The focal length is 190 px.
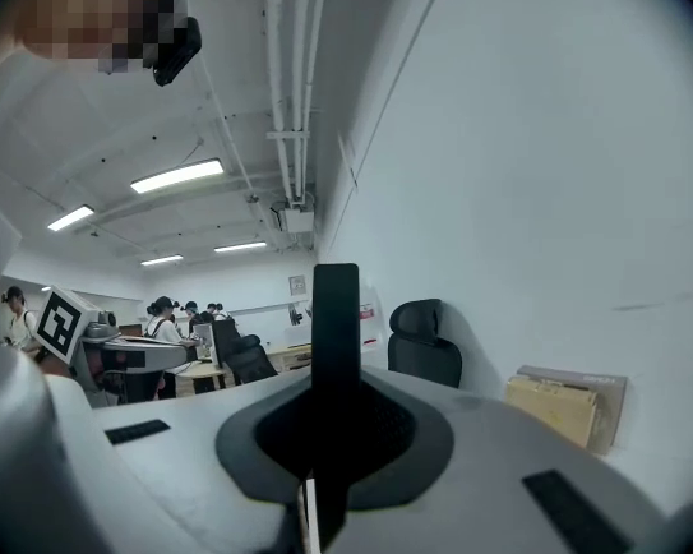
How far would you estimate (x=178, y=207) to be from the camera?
9.431ft

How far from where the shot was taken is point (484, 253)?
50.5 cm

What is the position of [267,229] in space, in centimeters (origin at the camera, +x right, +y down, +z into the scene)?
(-197.9, -120.0, 452.3)

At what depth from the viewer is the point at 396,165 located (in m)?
0.87

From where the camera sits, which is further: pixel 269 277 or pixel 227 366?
pixel 269 277

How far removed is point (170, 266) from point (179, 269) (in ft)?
1.28

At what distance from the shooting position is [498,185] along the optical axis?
0.41m

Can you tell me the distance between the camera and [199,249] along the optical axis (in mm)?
4510

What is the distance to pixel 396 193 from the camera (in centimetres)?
93.8

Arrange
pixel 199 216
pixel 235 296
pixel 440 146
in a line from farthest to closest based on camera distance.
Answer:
pixel 235 296, pixel 199 216, pixel 440 146

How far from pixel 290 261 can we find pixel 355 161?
4383 mm

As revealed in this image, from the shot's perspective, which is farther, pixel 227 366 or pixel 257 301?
pixel 257 301

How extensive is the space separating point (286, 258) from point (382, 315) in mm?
4549

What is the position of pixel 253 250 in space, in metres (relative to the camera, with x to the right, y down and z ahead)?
(-2.677, -0.751, 5.166)

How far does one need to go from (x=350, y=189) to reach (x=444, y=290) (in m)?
1.32

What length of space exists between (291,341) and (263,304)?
296.0cm

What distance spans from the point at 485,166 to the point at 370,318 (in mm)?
1184

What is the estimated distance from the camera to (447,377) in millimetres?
556

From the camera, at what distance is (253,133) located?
2.12m

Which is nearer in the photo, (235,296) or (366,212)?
(366,212)

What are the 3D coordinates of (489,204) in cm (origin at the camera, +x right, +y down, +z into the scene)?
(40.2, -20.0, 45.2)

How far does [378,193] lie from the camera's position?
1141 mm

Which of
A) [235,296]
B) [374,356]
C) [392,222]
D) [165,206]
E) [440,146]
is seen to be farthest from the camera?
[235,296]
